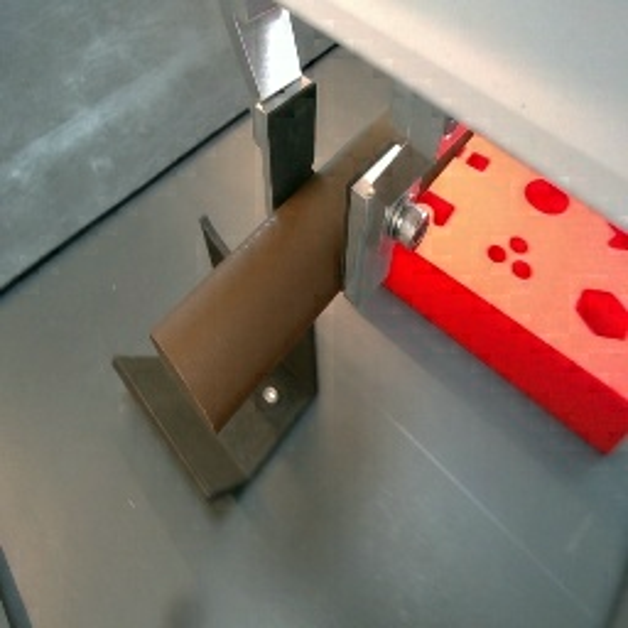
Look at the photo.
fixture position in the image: 219,420
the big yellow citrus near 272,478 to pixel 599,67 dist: can't see any big yellow citrus
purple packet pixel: not in view
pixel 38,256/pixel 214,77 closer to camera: pixel 38,256
